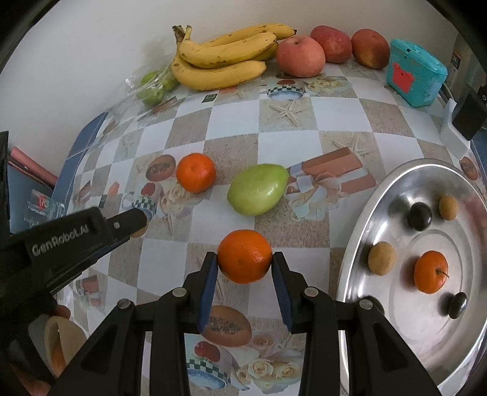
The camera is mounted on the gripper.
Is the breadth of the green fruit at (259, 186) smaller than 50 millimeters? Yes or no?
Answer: yes
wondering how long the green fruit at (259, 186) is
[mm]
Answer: 53
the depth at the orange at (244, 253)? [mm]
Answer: 111
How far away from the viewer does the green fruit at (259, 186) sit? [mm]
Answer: 142
